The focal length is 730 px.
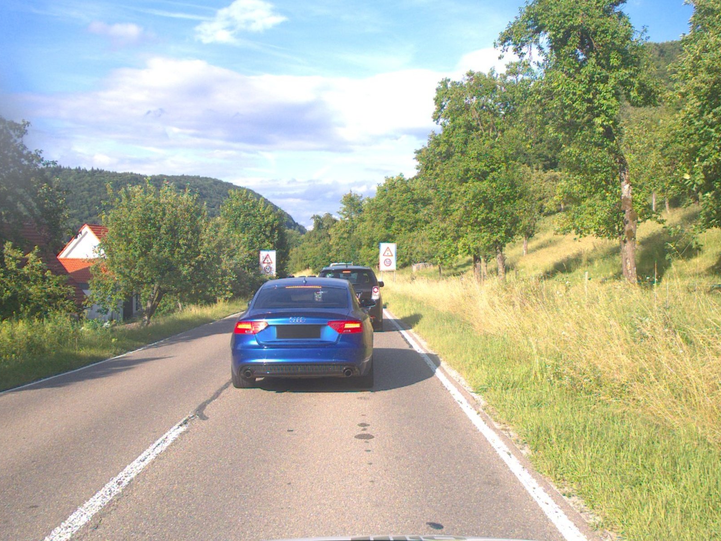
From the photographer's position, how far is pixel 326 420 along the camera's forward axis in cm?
759

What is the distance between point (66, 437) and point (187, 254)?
27.3m

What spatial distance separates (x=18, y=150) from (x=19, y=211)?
124 cm

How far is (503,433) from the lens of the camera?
23.4ft

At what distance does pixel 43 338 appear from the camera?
21201mm

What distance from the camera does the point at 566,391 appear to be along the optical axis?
7.75 m

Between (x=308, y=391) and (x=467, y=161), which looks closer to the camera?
(x=308, y=391)

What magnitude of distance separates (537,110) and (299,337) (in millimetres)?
9677

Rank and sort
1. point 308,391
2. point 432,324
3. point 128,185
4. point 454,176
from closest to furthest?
point 308,391, point 432,324, point 454,176, point 128,185

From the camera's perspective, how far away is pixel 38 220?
54.0 feet

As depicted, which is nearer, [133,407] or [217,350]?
[133,407]

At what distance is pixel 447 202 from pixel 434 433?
26740mm

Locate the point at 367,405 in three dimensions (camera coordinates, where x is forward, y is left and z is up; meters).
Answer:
(8.19, -0.09, -1.45)

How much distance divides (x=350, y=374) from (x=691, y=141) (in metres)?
9.53

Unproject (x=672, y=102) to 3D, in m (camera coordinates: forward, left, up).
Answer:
(12.57, -5.42, 2.79)

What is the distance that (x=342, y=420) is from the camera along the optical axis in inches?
311

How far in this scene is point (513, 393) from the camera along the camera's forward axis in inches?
333

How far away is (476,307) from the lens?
18097mm

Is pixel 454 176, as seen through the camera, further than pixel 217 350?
Yes

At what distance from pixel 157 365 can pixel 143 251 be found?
21.0m

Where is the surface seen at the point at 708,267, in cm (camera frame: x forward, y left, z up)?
(1802, -866, 8)

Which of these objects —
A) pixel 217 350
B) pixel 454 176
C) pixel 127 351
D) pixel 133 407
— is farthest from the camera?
pixel 454 176

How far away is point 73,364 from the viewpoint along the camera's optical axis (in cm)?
1290
